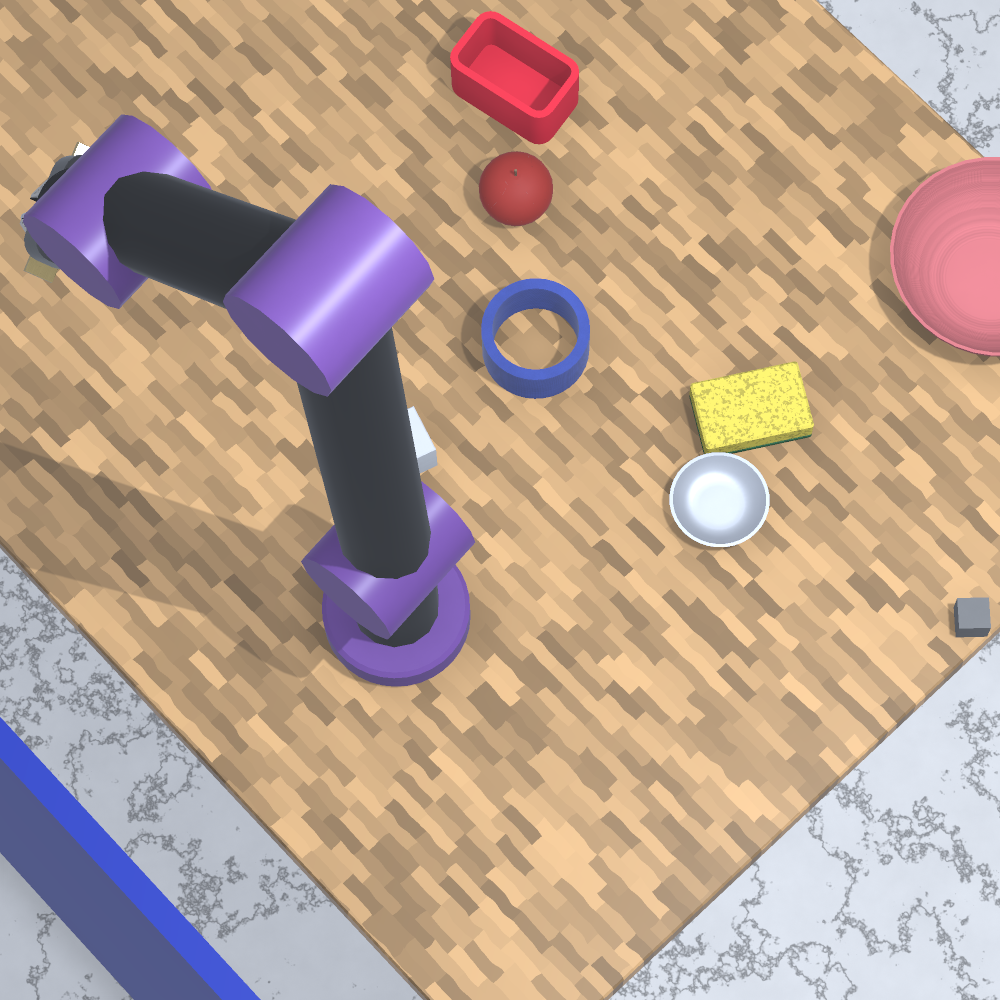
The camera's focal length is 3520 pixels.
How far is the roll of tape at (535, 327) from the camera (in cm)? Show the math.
True size ≈ 10.5 cm
Opposite edges: (535, 278), (535, 398)
Size in pixels = 398 − 278 = 120 px
Depth = focal length × true size / size in pixels = 3520 × 10.5 / 120 = 308.0 cm
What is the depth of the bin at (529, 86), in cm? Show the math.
True size ≈ 11.8 cm
Opposite edges: (458, 41), (570, 112)
Size in pixels = √((570 − 458)² + (112 − 41)²) = 133 px
Depth = focal length × true size / size in pixels = 3520 × 11.8 / 133 = 312.3 cm
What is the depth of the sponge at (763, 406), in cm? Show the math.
True size ≈ 9.8 cm
Opposite edges: (696, 421), (806, 398)
Size in pixels = √((806 − 696)² + (421 − 398)²) = 112 px
Depth = focal length × true size / size in pixels = 3520 × 9.8 / 112 = 308.0 cm
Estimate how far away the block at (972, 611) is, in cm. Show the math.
True size ≈ 3.3 cm
Opposite edges: (972, 598), (972, 636)
Size in pixels = 636 − 598 = 38 px
Depth = focal length × true size / size in pixels = 3520 × 3.3 / 38 = 305.7 cm
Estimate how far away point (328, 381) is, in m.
2.33
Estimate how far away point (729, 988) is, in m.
3.66
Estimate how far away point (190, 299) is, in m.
3.14
